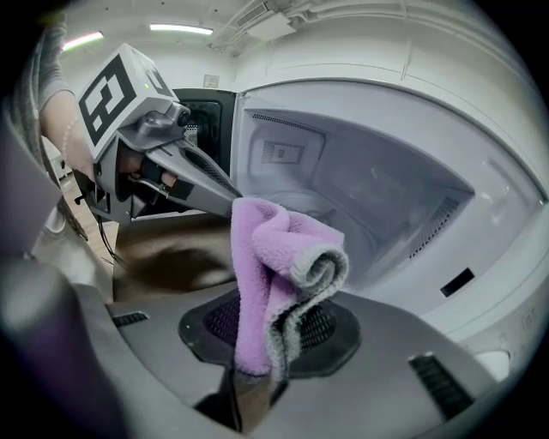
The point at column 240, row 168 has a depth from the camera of 25.2cm.
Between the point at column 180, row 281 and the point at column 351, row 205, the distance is 42.7cm.
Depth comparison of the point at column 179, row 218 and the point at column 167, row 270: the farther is the point at column 179, row 218.
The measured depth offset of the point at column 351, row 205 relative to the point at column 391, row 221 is 8.7cm.
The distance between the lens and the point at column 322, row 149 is 34.8cm.
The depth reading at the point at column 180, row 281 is 16.7cm.
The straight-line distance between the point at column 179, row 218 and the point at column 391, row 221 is 50.4cm.
